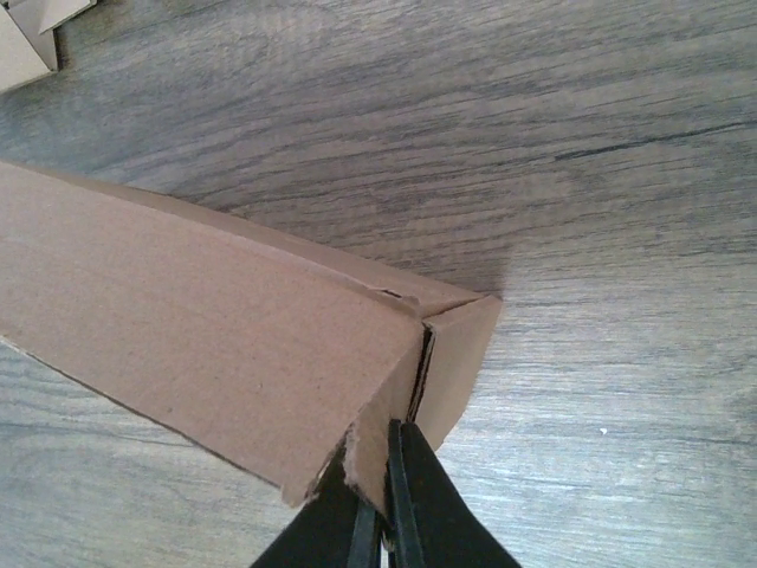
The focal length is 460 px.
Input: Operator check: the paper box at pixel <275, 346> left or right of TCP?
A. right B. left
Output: B
